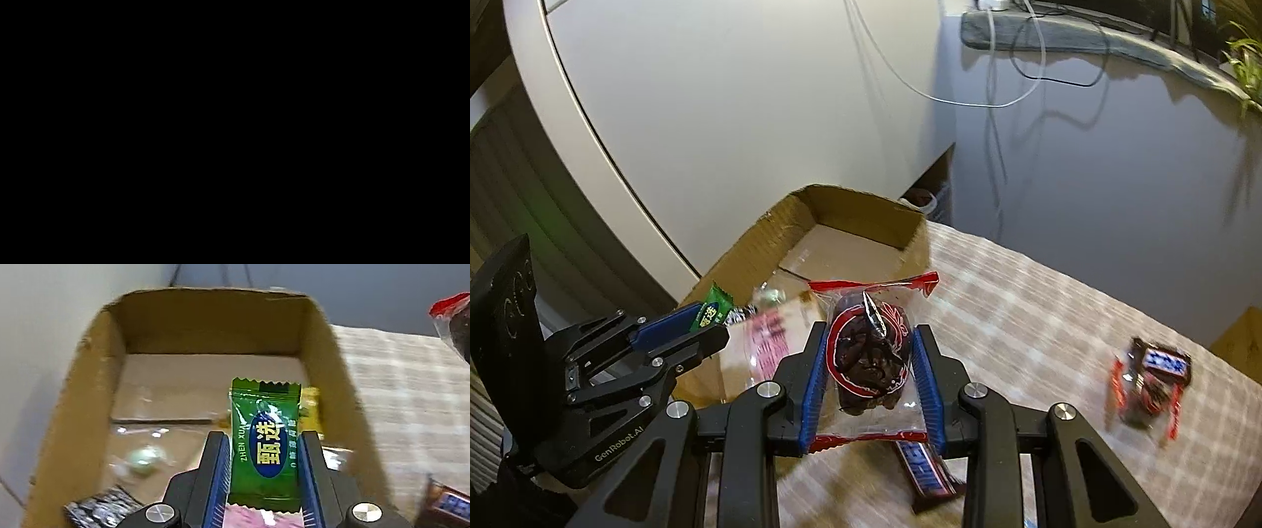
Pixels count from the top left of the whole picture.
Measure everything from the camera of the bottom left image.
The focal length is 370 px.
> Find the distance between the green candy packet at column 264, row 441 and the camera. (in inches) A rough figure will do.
5 in
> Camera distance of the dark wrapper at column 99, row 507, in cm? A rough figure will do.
17 cm
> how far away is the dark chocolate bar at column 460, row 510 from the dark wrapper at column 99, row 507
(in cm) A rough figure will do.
22 cm
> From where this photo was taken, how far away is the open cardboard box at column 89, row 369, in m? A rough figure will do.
0.23 m
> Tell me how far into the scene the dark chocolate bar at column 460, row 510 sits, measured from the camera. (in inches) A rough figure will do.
8 in
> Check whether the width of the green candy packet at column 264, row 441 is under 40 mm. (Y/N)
Y
